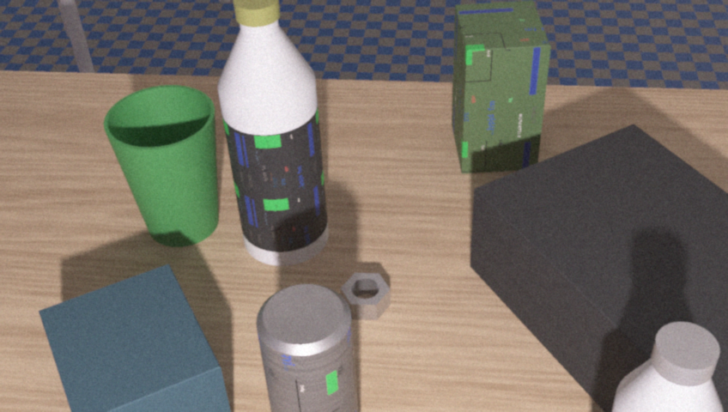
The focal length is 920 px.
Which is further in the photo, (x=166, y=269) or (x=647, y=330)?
(x=166, y=269)

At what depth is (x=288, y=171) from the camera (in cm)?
66.8

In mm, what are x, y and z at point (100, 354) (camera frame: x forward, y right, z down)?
(580, -166, 93)

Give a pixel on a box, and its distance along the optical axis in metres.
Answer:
(499, 85), 0.745 metres

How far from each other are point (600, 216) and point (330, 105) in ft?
1.108

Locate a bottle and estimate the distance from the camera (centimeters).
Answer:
(273, 139), 64.6 centimeters

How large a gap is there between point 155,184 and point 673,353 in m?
0.405

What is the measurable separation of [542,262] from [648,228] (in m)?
0.078

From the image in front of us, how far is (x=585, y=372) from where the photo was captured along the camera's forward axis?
61.7 cm

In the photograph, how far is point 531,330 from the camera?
0.664m

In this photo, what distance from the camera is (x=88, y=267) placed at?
0.736 metres

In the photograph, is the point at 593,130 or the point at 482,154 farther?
the point at 593,130

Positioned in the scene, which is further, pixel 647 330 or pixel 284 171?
pixel 284 171

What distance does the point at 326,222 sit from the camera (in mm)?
738

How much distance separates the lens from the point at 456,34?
78.2 cm

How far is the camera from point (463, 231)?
75.1cm

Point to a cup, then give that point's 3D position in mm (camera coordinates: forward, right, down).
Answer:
(171, 171), at (686, -144, -26)

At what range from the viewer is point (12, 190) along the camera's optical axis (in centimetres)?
81.2

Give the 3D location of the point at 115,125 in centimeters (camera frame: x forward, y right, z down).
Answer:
(71.1, -19.2, -6.2)

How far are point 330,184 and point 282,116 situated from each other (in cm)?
17.4

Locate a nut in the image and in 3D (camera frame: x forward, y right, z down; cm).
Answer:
(367, 287), at (69.8, 0.2, 6.2)
